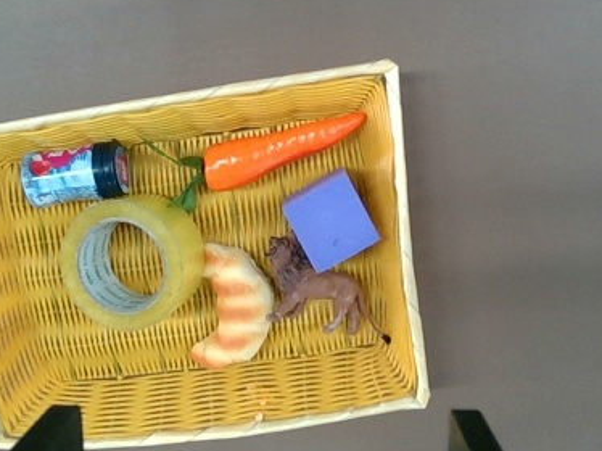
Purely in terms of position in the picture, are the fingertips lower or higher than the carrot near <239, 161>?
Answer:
lower
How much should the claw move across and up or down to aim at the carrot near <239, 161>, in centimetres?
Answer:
4.6 cm left, 4.8 cm up
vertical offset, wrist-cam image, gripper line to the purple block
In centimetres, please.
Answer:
0.3 cm up
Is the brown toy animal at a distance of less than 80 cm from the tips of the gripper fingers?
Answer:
yep
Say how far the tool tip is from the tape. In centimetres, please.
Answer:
40.9 cm
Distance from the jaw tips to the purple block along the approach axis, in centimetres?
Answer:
34.2 cm
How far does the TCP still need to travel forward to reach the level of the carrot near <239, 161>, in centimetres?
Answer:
35.8 cm
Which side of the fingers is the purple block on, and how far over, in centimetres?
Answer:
2.7 cm right
